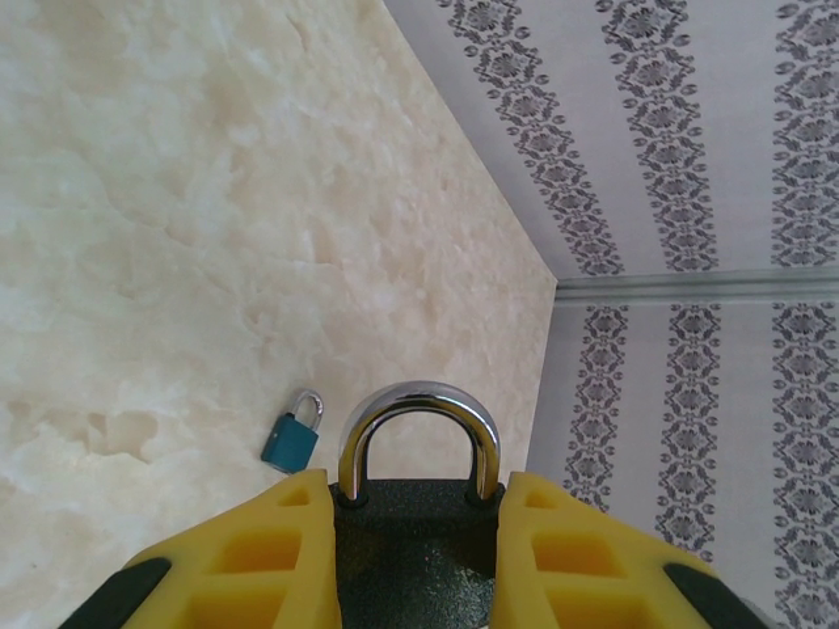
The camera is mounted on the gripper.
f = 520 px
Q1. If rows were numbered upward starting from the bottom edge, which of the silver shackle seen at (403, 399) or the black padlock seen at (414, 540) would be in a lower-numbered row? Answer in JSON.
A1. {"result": "the black padlock"}

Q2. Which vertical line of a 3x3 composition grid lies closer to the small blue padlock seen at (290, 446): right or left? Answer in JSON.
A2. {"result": "left"}

